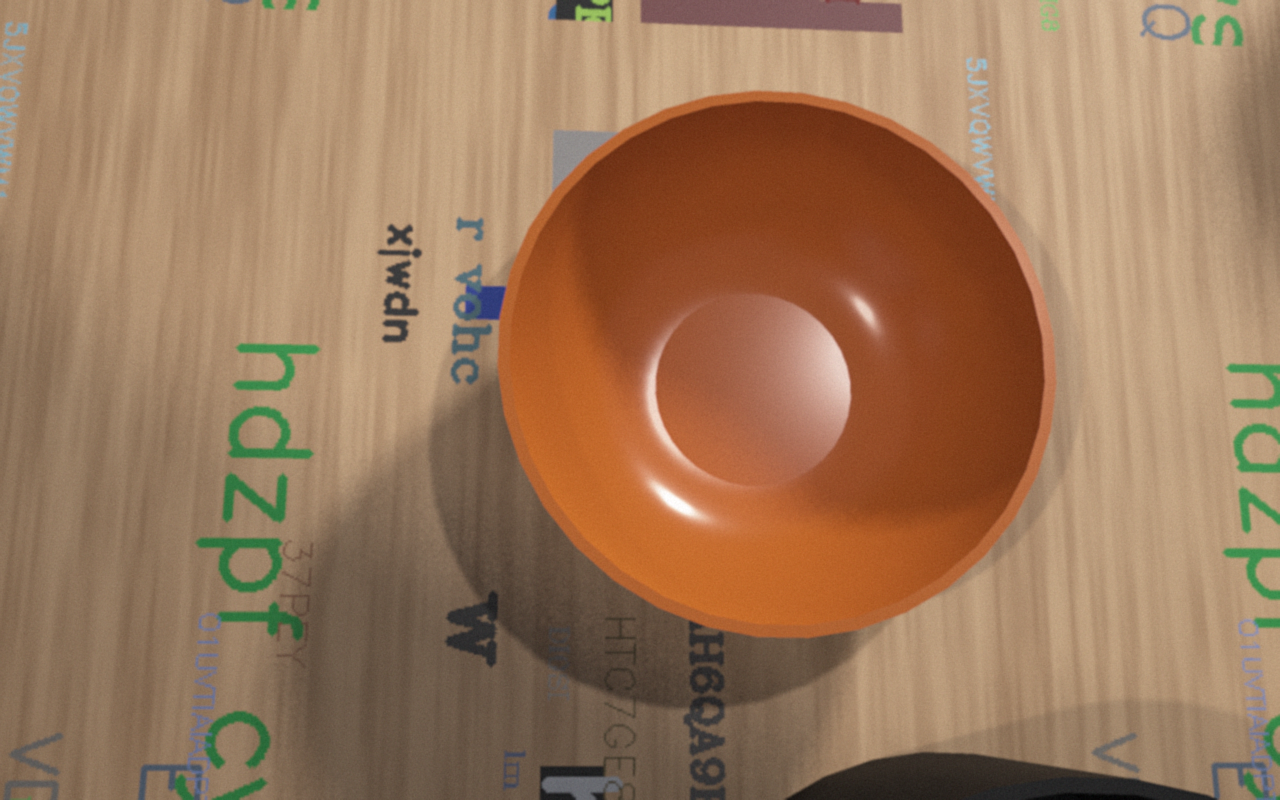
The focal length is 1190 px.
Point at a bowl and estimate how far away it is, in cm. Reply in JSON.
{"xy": [776, 364], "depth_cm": 34.6}
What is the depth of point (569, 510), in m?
0.295
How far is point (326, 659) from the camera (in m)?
0.324
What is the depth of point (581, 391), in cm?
32.9
